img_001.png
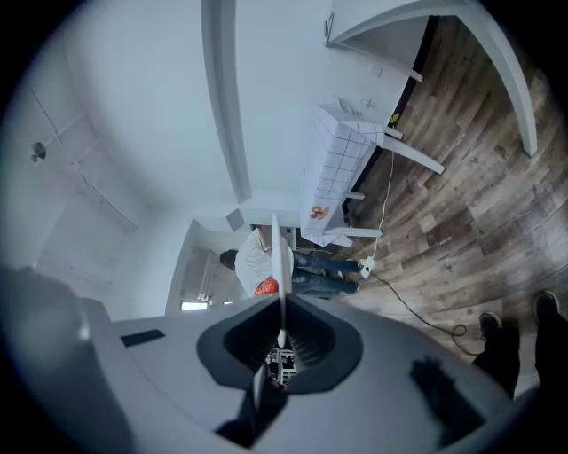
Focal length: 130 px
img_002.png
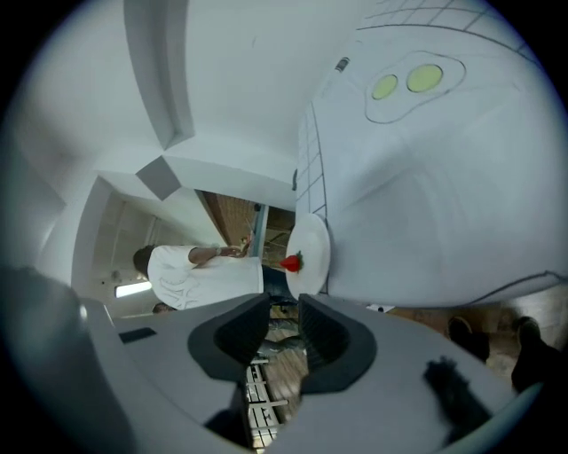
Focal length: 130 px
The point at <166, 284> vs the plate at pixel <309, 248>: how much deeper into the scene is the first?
~0.20 m
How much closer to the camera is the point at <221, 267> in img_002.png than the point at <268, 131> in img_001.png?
0.42 m
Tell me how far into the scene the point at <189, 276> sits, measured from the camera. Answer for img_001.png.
~2.53 m
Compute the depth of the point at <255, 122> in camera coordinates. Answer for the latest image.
~0.59 m
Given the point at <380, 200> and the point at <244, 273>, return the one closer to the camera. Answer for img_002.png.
the point at <380, 200>
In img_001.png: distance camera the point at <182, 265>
~1.37 m
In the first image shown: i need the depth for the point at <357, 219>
~1.48 m
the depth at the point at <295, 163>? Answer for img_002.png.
~0.82 m
